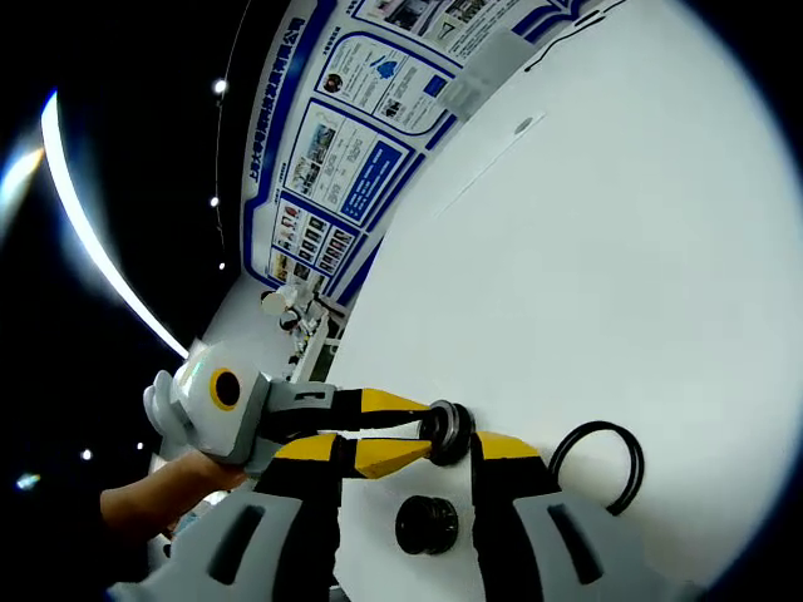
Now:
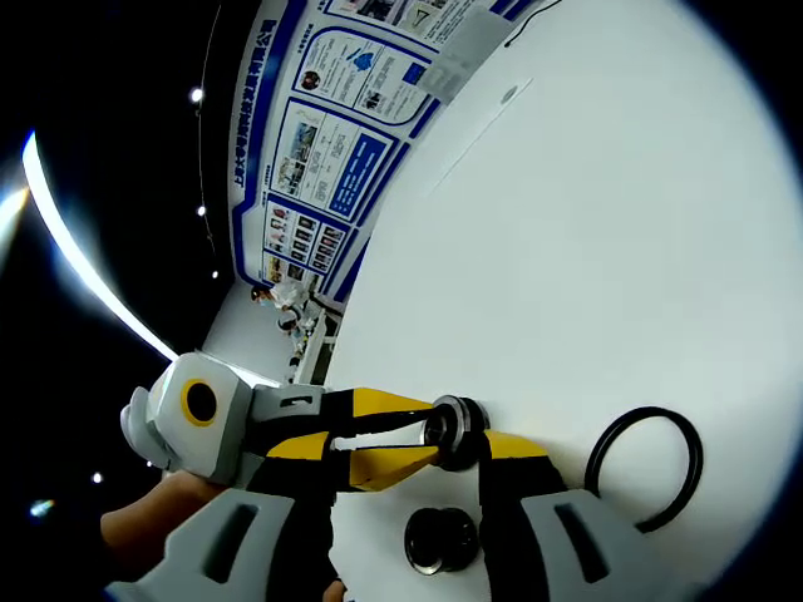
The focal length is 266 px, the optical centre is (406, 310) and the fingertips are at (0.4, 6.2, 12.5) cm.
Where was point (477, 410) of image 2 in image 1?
[465, 414]
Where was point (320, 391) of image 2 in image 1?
[332, 389]
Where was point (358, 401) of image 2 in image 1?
[365, 400]
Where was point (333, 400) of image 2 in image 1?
[343, 397]
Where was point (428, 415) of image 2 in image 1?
[424, 416]
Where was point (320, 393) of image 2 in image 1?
[332, 390]
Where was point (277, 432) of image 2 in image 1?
[291, 422]
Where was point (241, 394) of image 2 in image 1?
[260, 385]
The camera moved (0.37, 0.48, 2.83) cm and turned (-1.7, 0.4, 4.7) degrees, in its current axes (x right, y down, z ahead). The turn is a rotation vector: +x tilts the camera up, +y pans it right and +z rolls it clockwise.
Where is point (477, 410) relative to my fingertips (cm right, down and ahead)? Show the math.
Same point in image 1: (465, 414)
Lens distortion: small
Corrected for the turn = (465, 414) rotated by (1.7, -0.4, -4.7) degrees = (470, 400)
Shift in y = 400 - 410 = -10 px
Pixels from centre = 400 - 310 = 90 px
Depth = (focal length * move down - pixels from centre * move ahead) / shift = (266 * 0.48 - 90 * 2.83) / (-10) = (127.68 - 254.7) / (-10) = -127.02 / (-10) = 12.7 cm
Right of the camera ~ 3.7 cm
Down from the camera ~ 5.1 cm
Offset = (right, down, depth) - fingertips = (3.7, 5.1, 12.7) - (0.4, 6.2, 12.5) = (3.3, -1.1, 0.2) cm
If I closed now, would that point be between the fingertips? maybe
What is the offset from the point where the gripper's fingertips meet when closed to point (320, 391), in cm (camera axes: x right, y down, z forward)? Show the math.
Same point in image 1: (332, 389)
Lens distortion: small
Corrected for the turn = (332, 389) rotated by (1.7, -0.4, -4.7) degrees = (337, 386)
Shift in x = 337 - 320 = 17 px
Pixels from centre = 337 - 406 = -69 px
Depth = (focal length * move right - pixels from centre * move ahead) / shift = (266 * 0.37 - (-69) * 2.83) / 17 = (98.42 - (-195.27)) / 17 = 293.69 / 17 = 17.3 cm
Right of the camera ~ -6.0 cm
Down from the camera ~ 5.6 cm
Offset = (right, down, depth) - fingertips = (-6.0, 5.6, 17.3) - (0.4, 6.2, 12.5) = (-6.4, -0.6, 4.8) cm
If I closed now, would that point be between the fingertips? no
